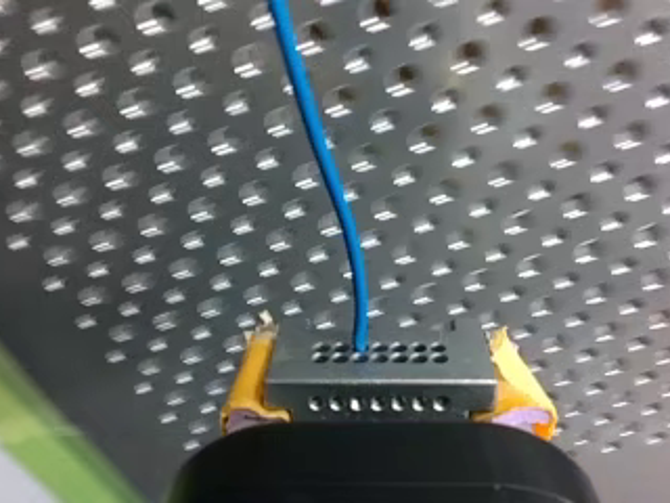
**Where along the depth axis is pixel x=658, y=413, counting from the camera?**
264 millimetres

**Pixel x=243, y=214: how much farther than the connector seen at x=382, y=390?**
110 millimetres

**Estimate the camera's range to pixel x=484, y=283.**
233 millimetres

